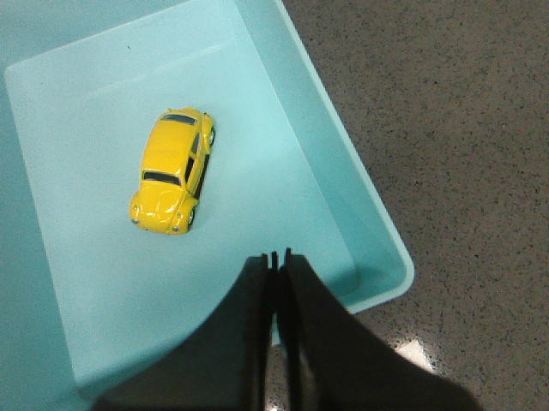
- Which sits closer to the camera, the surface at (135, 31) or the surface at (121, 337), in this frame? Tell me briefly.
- Pretty sure it's the surface at (121, 337).
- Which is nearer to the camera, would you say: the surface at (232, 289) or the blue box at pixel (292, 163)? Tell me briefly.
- Pretty sure it's the surface at (232, 289).
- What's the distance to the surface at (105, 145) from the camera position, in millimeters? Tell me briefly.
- Close to 354mm.
